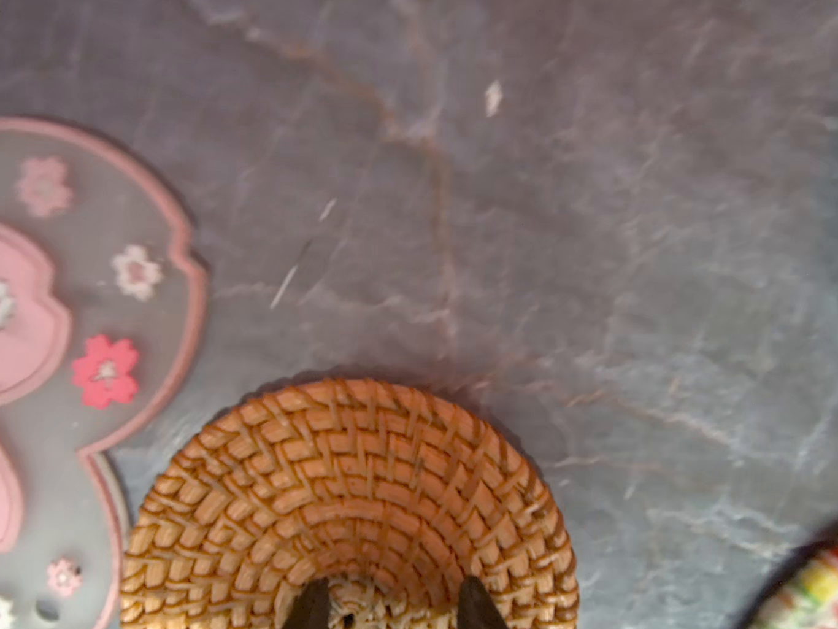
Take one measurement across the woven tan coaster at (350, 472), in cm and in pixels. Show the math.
Physical span ≈ 10.2 cm
Edge pixels: (125, 557), (575, 557)
Apparent span = 575 − 125 = 450 px
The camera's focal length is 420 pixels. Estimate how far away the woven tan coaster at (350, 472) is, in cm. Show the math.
Depth = focal length × physical span / apparent span = 420 × 10.2 / 450 = 9.5 cm
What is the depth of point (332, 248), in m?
0.091
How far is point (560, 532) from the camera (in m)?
0.095
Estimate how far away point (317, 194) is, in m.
0.089
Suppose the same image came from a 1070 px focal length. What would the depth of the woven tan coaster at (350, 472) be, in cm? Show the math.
Depth = focal length × physical span / apparent span = 1070 × 10.2 / 450 = 24.3 cm
